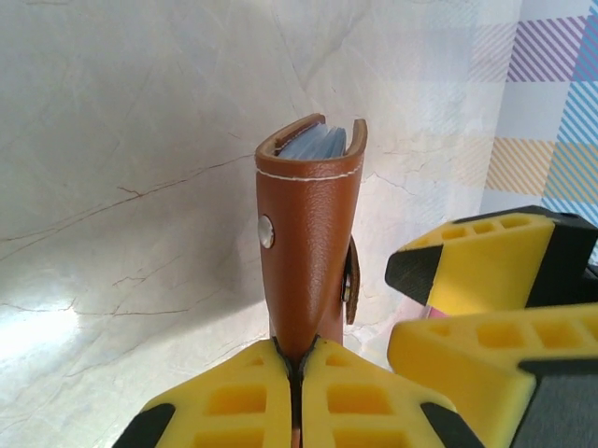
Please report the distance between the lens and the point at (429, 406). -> Its depth is about 6.1 cm.
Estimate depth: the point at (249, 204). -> Somewhere near 15.9 cm.
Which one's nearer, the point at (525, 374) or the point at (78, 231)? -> The point at (525, 374) is in front.
